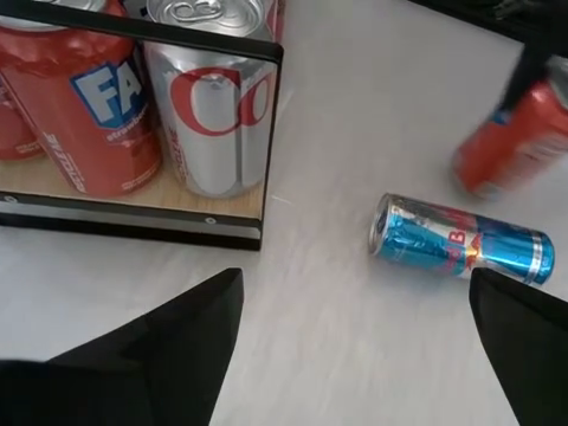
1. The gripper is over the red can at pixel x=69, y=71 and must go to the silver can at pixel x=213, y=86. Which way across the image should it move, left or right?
Right.
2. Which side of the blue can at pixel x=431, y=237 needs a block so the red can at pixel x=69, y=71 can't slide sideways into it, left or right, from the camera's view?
Left.
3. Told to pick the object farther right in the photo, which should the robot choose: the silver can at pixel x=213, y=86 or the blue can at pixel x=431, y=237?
The blue can.
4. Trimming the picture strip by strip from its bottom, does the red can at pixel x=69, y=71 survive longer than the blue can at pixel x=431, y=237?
Yes.
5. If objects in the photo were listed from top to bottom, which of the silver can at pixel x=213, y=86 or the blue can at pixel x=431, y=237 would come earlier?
The silver can.
